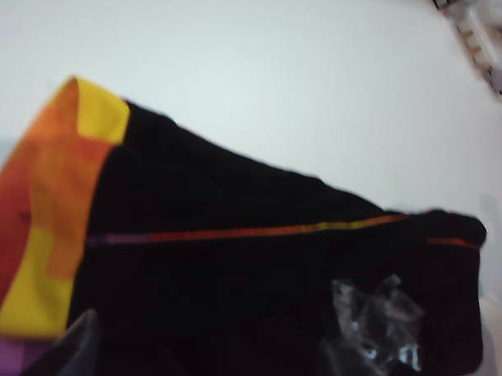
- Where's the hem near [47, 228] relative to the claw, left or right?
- left
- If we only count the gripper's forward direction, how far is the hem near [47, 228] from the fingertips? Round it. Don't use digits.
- nine centimetres
